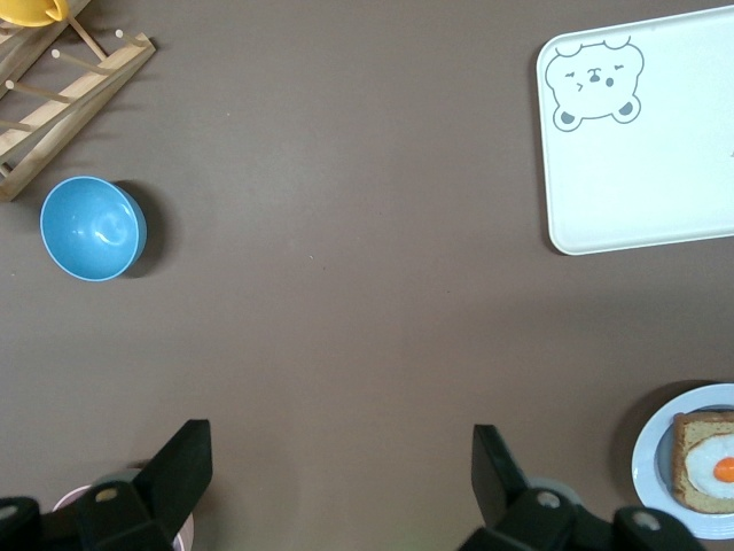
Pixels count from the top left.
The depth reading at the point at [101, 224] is 60.8 cm.
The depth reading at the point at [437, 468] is 64.1 cm.
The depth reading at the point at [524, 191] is 56.9 cm.
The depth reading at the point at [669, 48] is 52.6 cm.
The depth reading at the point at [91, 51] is 58.1 cm.
